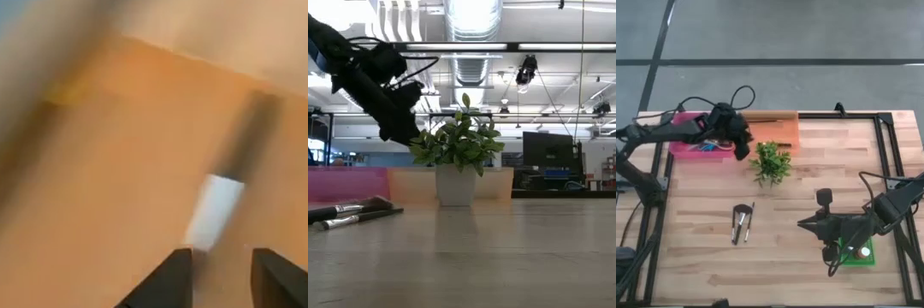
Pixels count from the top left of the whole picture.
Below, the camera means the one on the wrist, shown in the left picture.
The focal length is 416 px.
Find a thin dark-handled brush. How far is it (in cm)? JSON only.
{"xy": [224, 188], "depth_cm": 23.5}
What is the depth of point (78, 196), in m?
0.23
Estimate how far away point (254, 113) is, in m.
0.26
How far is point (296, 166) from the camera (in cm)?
24.3
